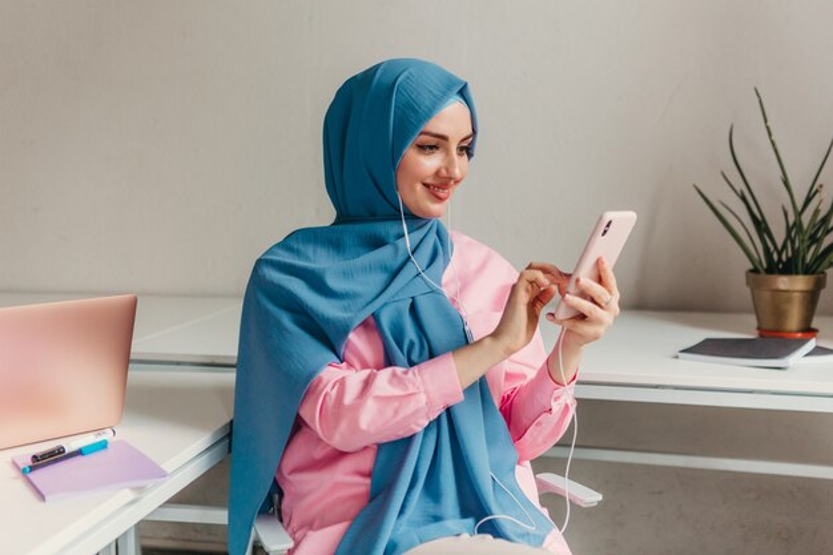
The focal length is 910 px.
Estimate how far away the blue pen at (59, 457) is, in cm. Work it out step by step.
Edges: (21, 471), (109, 442)
True size across the view ≈ 13.9 cm
Size in the image = √((109 - 21)² + (471 - 442)²) = 93 px
Distance = focal length × true size / size in the image = 910 × 13.9 / 93 = 136.0 cm
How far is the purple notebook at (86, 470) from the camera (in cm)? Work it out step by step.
Edges: (27, 481), (155, 462)
True size across the view ≈ 18.2 cm
Size in the image = √((155 - 27)² + (481 - 462)²) = 129 px
Distance = focal length × true size / size in the image = 910 × 18.2 / 129 = 128.4 cm
